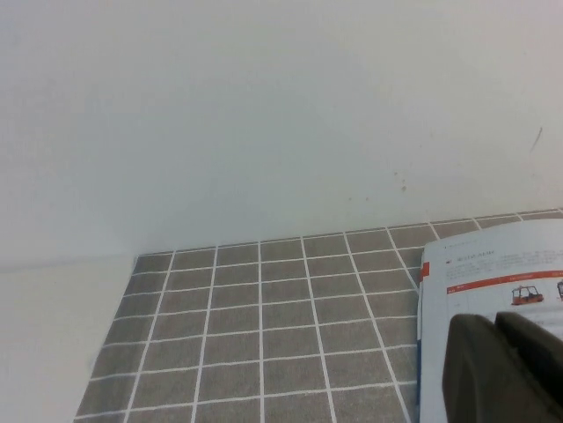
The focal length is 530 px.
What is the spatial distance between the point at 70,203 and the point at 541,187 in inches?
21.52

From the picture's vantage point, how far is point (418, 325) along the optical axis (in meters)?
0.47

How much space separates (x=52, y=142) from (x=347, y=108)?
313mm

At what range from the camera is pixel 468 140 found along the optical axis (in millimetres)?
597

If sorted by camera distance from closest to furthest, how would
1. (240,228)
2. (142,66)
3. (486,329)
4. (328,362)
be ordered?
(486,329)
(328,362)
(142,66)
(240,228)

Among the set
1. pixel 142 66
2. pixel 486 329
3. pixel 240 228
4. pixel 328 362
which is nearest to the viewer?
pixel 486 329

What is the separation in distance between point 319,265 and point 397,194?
133 mm

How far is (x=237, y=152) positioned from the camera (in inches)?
23.01

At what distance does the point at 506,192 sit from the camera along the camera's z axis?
2.085 ft

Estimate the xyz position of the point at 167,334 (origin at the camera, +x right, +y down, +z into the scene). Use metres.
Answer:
(-0.101, 0.107, 0.489)

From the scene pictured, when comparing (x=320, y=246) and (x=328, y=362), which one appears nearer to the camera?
(x=328, y=362)

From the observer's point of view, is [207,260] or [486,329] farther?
[207,260]

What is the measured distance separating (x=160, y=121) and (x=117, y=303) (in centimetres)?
19.4

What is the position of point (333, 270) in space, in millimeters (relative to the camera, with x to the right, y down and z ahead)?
(60, 56, 572)

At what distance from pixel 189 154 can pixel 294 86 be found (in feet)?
0.45

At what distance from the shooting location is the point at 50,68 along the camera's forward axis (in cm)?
52.3

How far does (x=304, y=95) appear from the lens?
555 mm

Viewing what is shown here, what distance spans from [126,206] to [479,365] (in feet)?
1.85

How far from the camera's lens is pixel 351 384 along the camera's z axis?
412 millimetres

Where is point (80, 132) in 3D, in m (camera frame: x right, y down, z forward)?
(-0.207, -0.090, 0.561)

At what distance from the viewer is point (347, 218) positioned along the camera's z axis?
642mm

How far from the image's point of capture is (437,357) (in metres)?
0.43

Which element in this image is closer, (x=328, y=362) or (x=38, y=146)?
(x=328, y=362)
